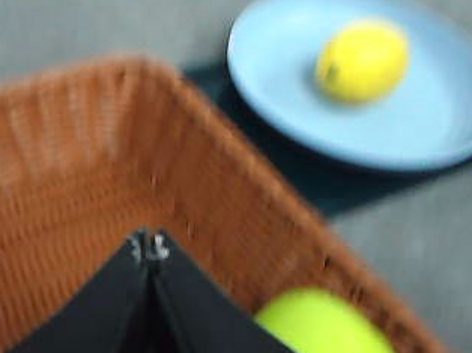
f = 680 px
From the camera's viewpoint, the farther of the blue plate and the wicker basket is the blue plate.
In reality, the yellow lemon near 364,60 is 57 millimeters wide.
